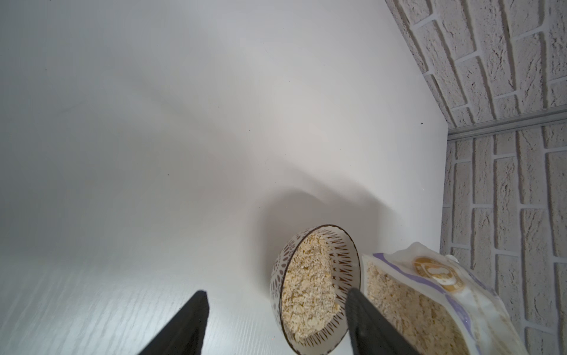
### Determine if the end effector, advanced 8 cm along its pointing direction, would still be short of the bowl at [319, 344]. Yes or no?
no

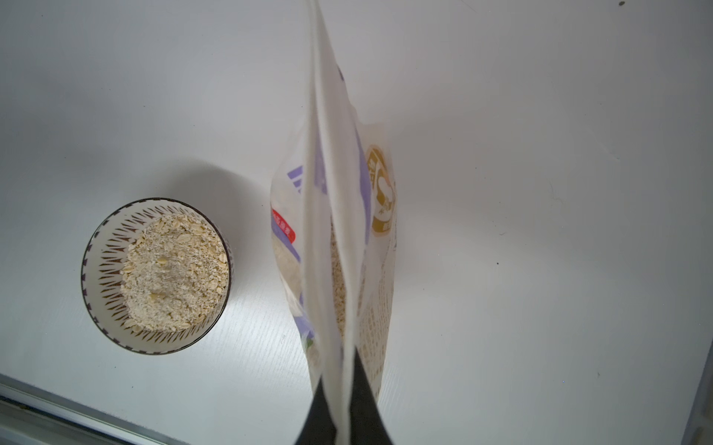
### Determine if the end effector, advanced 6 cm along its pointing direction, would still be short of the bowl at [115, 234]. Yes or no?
yes

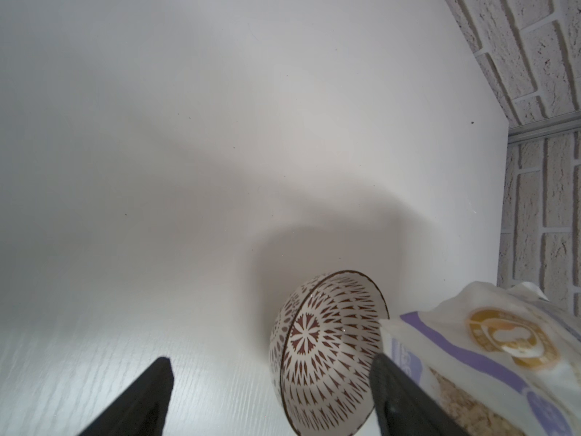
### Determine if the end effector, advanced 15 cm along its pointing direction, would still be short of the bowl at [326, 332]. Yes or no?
no

